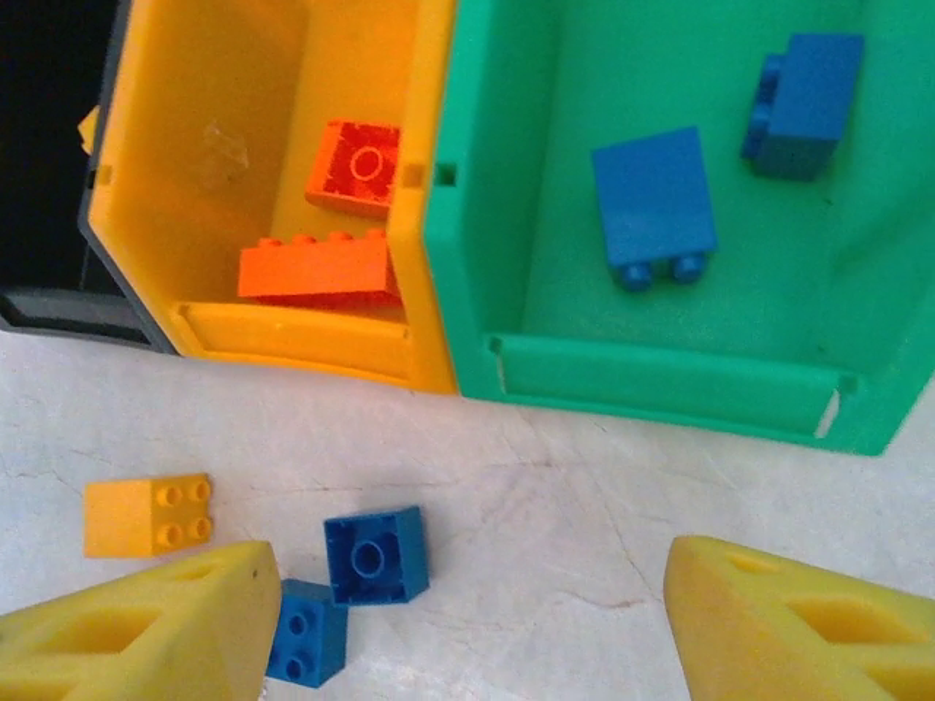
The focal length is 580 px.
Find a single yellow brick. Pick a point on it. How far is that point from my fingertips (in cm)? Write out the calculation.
Where the fingertips would meet: pixel (469, 568), depth ≈ 9.3 cm
Single yellow brick: pixel (148, 514), depth ≈ 23.3 cm
Ahead = object depth - fingertip depth = 23.3 - 9.3 = 14.0 cm
Right of the fingertips ≈ -12.9 cm
Down from the fingertips ≈ 3.1 cm
Distance = sqrt(ahead^2 + right^2 + down^2) = sqrt(14.0^2 + (-12.9)^2 + 3.1^2) = 19.3 cm
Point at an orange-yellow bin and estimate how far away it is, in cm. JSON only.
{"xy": [294, 333], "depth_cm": 20.3}
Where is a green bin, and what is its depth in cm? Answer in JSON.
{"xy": [658, 383], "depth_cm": 16.3}
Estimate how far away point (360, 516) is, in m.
0.21
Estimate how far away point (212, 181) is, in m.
0.23
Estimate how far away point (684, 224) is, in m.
0.17
